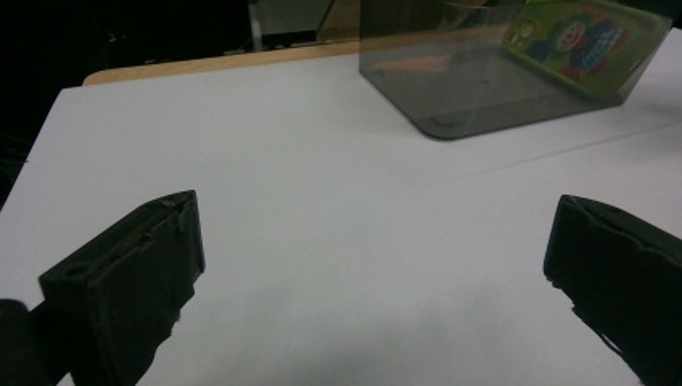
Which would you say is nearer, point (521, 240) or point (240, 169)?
point (521, 240)

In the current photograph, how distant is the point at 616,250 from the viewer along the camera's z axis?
68mm

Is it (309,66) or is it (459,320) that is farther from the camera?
(309,66)

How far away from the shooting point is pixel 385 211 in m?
0.220

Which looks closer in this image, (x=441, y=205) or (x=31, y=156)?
(x=441, y=205)

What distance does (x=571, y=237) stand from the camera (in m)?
0.079

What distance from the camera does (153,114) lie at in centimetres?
30.4

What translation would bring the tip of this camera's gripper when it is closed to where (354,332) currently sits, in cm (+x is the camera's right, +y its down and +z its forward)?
(-0.3, 5.6, 4.7)

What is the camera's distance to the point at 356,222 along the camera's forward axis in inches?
8.35

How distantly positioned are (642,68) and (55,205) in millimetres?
474

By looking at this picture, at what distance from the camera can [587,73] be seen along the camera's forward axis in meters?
0.287

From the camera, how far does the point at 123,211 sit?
216mm

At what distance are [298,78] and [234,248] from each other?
22.8 centimetres

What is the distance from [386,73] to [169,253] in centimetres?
28.2

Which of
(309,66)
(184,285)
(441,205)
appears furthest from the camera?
(309,66)

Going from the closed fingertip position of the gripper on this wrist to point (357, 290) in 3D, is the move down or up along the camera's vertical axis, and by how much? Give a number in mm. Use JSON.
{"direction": "down", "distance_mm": 42}

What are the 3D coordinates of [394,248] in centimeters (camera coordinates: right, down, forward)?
(3.0, 3.1, 19.8)

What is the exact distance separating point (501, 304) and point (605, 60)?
244 millimetres

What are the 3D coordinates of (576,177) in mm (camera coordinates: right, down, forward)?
(168, -11, 247)

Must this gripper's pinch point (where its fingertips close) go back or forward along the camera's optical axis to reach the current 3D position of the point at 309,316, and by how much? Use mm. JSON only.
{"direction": "forward", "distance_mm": 52}

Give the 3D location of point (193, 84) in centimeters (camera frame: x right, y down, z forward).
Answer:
(-14.8, -11.0, 35.1)

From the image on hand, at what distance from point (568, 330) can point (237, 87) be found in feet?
1.070

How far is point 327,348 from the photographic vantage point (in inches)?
6.09

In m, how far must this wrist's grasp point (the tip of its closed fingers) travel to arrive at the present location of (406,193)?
0.123

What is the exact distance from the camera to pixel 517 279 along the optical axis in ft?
0.600

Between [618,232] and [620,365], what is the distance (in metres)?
0.126

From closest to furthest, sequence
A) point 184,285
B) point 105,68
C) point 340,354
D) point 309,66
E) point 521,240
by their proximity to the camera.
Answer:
point 184,285 → point 340,354 → point 521,240 → point 309,66 → point 105,68
